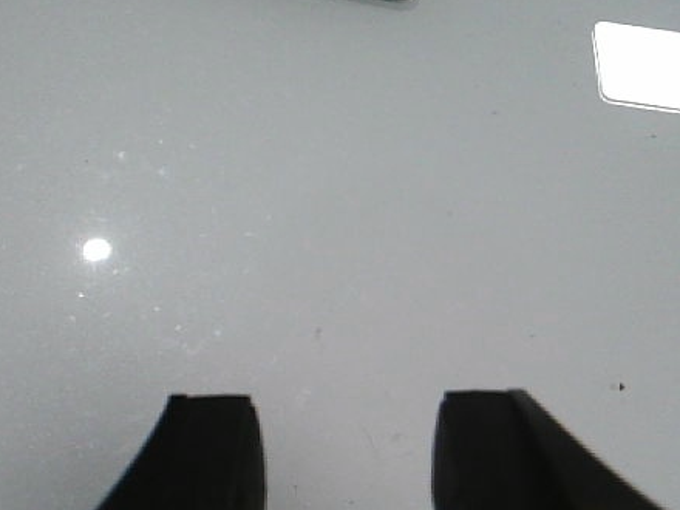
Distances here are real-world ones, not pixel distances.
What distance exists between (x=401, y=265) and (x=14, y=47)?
0.869 feet

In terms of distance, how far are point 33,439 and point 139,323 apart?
0.069 m

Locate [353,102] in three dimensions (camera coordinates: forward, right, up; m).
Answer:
(0.458, 0.008, 0.092)

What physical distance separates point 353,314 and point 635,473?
0.150m

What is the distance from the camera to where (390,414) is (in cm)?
35.7

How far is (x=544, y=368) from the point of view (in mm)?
379

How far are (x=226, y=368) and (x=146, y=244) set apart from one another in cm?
8.1

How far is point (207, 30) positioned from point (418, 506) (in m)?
0.311

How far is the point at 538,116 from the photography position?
0.469 metres

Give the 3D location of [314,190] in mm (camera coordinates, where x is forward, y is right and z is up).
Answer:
(420, -14, 36)

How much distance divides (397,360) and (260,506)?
0.269 metres

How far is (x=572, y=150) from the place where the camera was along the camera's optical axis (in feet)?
1.501

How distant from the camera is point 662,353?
391 mm

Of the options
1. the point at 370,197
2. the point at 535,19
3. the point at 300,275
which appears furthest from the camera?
the point at 535,19

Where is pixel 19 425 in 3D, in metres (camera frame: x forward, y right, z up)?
(0.335, -0.141, -0.075)

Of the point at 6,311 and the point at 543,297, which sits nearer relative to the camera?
the point at 6,311

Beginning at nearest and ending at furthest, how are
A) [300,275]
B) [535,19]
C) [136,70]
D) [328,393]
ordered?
1. [328,393]
2. [300,275]
3. [136,70]
4. [535,19]

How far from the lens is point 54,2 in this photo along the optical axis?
47.5 cm

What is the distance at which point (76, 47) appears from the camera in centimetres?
45.7

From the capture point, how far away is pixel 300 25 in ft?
1.603

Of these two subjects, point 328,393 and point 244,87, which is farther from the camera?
point 244,87

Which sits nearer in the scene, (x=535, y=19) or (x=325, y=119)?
(x=325, y=119)

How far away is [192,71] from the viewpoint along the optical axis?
45.7 cm
